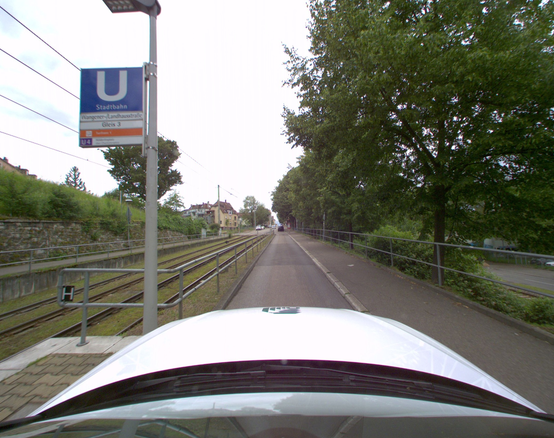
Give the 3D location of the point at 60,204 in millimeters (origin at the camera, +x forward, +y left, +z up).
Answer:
(13284, 12373, 776)

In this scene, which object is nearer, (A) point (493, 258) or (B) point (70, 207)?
(B) point (70, 207)

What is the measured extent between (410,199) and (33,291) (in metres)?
14.2

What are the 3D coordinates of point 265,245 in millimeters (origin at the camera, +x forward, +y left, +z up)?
(16923, 840, -1944)

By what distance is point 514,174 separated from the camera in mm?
5452

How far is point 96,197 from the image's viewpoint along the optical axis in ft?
63.5

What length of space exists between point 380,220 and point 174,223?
23.6m

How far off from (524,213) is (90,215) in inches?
820

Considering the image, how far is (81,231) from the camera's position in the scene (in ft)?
48.8

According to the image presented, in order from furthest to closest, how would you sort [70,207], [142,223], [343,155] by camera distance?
[142,223]
[70,207]
[343,155]

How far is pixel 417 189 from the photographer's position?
7386 mm

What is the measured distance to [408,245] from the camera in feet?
48.7

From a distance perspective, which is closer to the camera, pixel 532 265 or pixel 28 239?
pixel 28 239

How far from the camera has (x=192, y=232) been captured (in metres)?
31.7

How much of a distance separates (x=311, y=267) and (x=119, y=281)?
29.9 feet

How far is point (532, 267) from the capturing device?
35.3 meters

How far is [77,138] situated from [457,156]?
6456mm

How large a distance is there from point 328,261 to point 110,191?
3271 inches

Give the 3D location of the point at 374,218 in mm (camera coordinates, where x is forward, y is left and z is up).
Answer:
(12688, -5372, 47)

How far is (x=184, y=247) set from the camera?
22.8 metres

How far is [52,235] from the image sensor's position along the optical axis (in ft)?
42.4

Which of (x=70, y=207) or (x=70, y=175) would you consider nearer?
(x=70, y=207)

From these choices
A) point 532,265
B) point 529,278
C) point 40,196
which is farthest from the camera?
point 532,265
